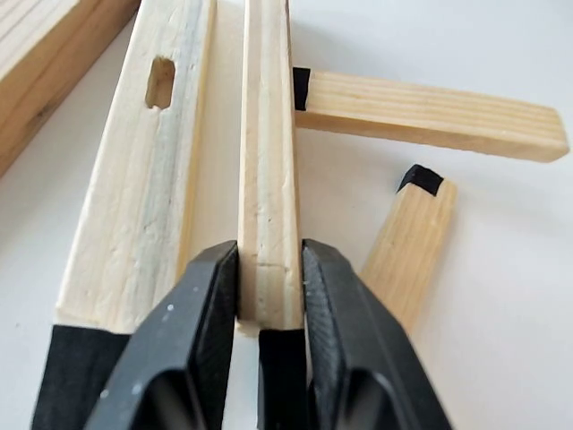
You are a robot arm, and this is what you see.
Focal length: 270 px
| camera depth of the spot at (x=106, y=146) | 103 millimetres |
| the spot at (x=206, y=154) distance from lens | 115 millimetres |
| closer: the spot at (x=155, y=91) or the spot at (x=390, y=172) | the spot at (x=155, y=91) |
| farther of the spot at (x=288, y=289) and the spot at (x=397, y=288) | the spot at (x=397, y=288) |
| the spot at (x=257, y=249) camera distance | 91 millimetres |
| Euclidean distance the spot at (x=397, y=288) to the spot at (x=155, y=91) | 138 millimetres |
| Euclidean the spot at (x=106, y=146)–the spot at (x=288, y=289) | 87 millimetres |
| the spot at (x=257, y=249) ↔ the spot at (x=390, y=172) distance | 101 millimetres |
